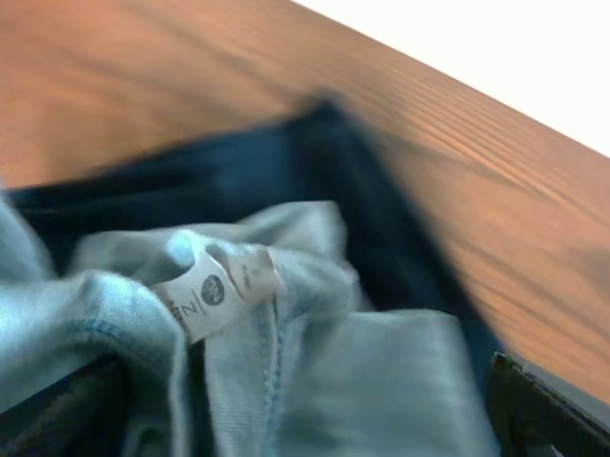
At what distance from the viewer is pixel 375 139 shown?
0.960 ft

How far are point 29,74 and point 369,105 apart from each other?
0.765ft

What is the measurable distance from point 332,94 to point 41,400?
272mm

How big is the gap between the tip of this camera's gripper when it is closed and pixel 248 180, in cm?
16.6

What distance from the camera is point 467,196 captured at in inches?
11.27

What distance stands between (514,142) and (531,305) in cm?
12.3

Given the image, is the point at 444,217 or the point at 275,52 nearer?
the point at 444,217

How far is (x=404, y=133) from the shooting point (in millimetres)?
297

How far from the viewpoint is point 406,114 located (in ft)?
0.995

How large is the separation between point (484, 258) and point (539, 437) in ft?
0.691

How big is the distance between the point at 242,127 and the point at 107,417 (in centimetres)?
22.4

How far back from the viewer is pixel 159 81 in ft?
0.940

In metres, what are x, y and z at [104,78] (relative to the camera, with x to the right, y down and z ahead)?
(-0.137, -0.103, 0.282)

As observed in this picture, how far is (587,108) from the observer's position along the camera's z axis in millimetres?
291

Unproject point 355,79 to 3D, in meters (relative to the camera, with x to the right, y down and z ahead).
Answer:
(0.038, -0.112, 0.309)

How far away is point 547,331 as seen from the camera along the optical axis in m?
0.260

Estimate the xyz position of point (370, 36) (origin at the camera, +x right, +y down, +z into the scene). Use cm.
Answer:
(5.2, -15.2, 32.4)

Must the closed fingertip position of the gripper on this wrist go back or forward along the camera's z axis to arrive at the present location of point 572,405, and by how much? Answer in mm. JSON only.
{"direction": "back", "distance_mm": 26}

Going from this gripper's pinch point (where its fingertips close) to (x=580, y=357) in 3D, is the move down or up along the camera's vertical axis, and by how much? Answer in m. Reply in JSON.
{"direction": "down", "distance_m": 0.048}

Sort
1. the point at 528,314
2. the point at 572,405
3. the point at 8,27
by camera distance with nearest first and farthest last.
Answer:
1. the point at 572,405
2. the point at 528,314
3. the point at 8,27

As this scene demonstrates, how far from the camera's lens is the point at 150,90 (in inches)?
11.15

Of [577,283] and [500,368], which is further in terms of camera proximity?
[577,283]

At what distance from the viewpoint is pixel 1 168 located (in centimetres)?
25.1

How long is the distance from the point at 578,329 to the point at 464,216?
102mm

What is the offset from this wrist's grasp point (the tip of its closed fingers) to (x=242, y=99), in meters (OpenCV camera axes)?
(-0.044, -0.124, 0.195)

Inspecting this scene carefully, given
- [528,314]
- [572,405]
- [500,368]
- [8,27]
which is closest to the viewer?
[572,405]
